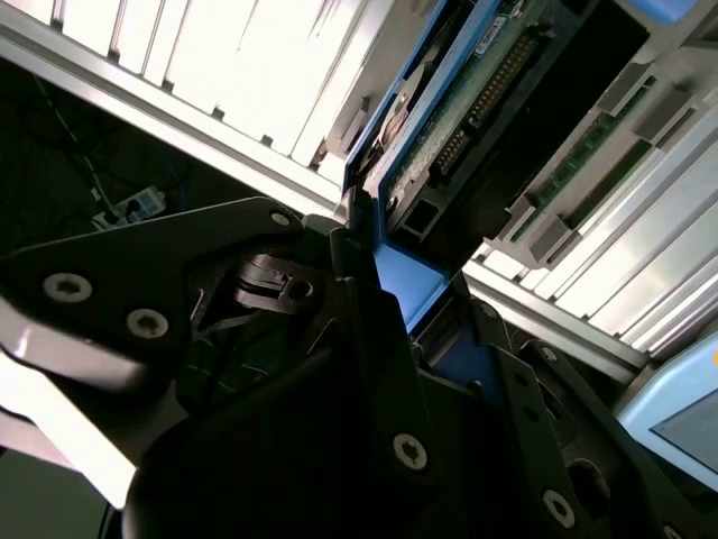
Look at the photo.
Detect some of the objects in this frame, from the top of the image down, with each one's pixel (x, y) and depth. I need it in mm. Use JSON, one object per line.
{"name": "green circuit board", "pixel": [605, 125], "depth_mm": 295}
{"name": "green circuit board", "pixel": [440, 136], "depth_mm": 119}
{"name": "white power strip", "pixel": [148, 202], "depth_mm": 1260}

